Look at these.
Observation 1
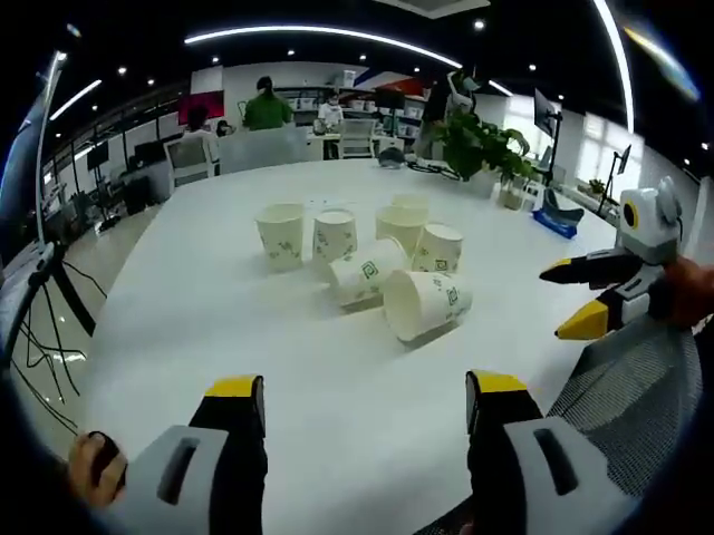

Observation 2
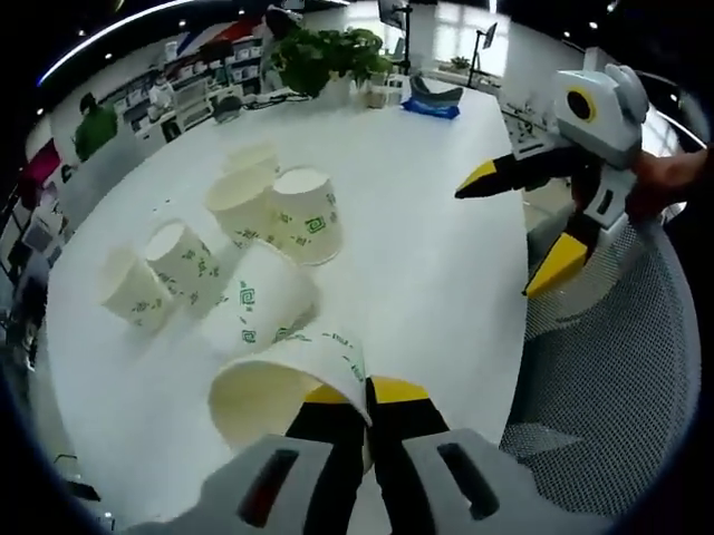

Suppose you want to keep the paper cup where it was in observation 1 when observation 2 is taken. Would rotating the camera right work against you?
yes

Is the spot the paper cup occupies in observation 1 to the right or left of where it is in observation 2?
right

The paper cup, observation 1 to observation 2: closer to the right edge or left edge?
left edge

